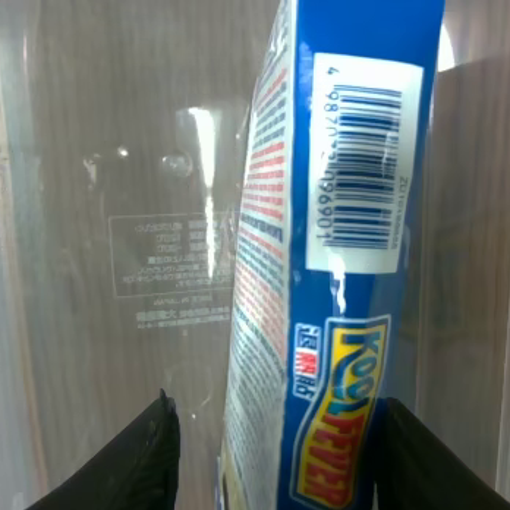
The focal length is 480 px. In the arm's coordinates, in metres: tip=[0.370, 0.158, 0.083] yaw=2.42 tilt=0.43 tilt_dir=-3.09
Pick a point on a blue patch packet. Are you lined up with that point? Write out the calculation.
Blue patch packet: at (337, 123)
Going straight down, the gripper lands at: (276, 436)
Gap right in the picture ≈ 0.004 m
Gap up in the picture ≈ 0.058 m
Picture right, in the arm's axes = (cos(yaw), sin(yaw)) = (cos(2.42), sin(2.42)) = (-0.751, 0.661)
Picture up, in the arm's axes = (-sin(yaw), cos(yaw)) = (-0.661, -0.751)
Move = gap right × picture right + gap up × picture up = 0.004 × (-0.751, 0.661) + 0.058 × (-0.661, -0.751) = (-0.041, -0.041) m
New position = tip + move = (0.370, 0.158) + (-0.041, -0.041) = (0.329, 0.117) m
Length of the move = √((-0.041)² + (-0.041)²) = 0.058 m
Lined up (within 0.02 m)? 0.058 ≥ 0.02, so no
